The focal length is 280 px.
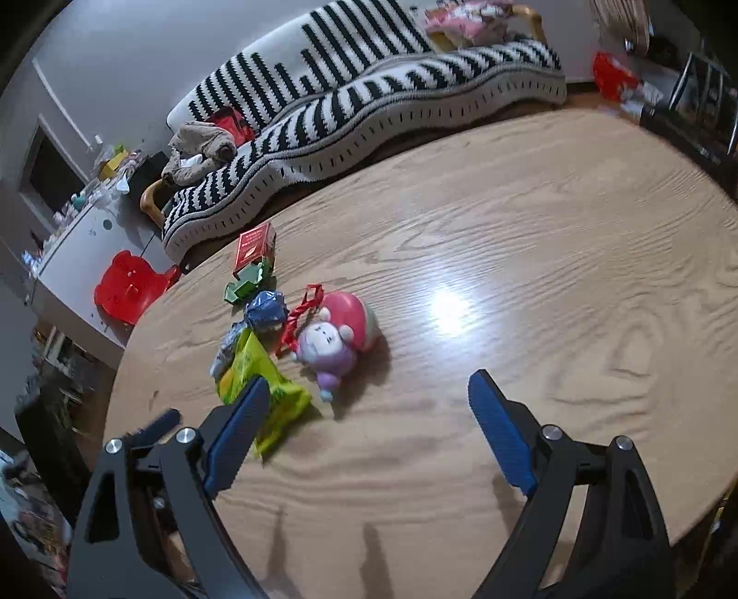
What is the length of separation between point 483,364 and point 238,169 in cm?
92.9

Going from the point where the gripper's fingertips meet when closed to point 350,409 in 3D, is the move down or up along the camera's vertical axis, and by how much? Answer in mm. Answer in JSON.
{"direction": "down", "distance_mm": 44}

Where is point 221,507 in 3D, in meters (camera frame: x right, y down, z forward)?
(-0.142, 0.195, 0.189)

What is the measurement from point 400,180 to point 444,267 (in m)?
0.173

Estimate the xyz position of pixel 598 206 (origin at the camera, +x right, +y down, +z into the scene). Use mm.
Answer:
(224, -94, 199)

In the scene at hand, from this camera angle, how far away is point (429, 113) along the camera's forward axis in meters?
0.671

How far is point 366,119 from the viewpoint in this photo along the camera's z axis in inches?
26.87

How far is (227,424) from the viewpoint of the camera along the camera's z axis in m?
0.079

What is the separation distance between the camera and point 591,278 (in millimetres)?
172

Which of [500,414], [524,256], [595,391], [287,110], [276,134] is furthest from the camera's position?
[287,110]

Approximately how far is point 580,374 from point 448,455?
0.333 ft

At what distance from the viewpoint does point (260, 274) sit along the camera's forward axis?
32.6 centimetres

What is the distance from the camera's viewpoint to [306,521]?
160mm

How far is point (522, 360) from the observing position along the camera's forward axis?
0.168 m

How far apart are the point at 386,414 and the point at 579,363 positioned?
0.456 feet

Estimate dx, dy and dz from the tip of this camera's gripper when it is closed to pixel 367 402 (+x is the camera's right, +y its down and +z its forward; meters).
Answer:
(-0.003, 0.038, 0.071)

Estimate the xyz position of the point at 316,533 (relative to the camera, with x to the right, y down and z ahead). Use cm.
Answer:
(-3.9, 16.8, 15.2)

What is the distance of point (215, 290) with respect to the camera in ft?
1.325

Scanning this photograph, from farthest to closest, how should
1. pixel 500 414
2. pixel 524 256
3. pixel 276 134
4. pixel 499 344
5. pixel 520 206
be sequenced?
pixel 276 134
pixel 520 206
pixel 524 256
pixel 499 344
pixel 500 414

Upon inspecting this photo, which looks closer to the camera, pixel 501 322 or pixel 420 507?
pixel 420 507

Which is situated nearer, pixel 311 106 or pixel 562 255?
pixel 562 255

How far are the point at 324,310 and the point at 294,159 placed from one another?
71.5 cm

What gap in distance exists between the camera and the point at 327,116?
0.709 m

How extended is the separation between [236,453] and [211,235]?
102.8cm

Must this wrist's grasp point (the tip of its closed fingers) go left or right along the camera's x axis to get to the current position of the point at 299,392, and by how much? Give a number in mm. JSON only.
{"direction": "left", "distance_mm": 55}

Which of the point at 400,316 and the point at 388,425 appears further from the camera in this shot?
the point at 400,316

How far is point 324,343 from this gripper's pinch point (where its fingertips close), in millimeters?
77
